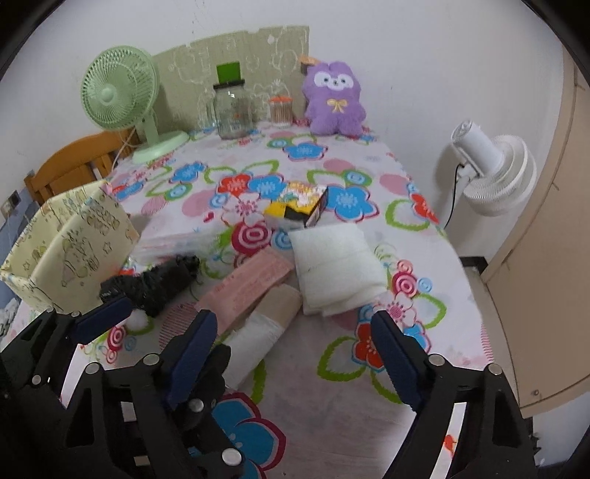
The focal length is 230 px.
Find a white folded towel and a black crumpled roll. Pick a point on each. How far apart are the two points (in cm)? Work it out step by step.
White folded towel: pixel (337, 267), depth ≈ 18.4 cm
Black crumpled roll: pixel (151, 282), depth ≈ 17.7 cm
Offset in the image plane ≈ 16.6 cm
Depth offset = 18.4 − 17.7 = 0.7 cm
Total distance = √(offset in the image plane² + depth offset²) = √(16.6² + 0.7²) = 16.6 cm
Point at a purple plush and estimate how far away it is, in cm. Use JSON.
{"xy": [336, 97], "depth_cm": 40.5}
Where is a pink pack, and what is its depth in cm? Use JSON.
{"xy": [245, 286], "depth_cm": 19.4}
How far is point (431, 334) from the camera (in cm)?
16.2
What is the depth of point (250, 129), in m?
0.474
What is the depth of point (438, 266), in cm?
20.9
